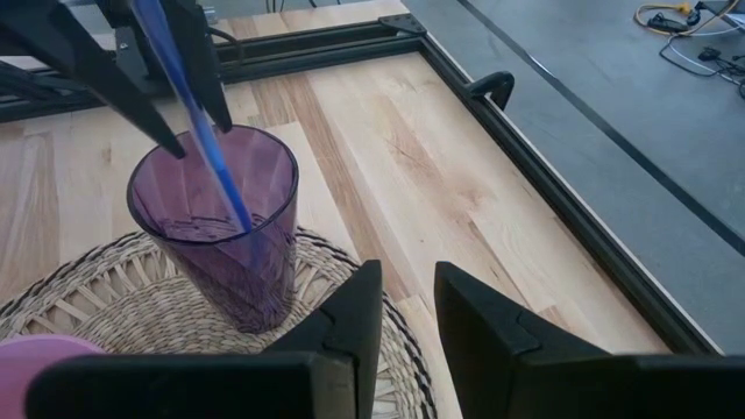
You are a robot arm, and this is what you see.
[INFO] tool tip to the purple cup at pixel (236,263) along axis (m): 0.083
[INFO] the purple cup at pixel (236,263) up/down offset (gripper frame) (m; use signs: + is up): -0.040
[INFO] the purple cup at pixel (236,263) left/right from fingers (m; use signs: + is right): -0.084
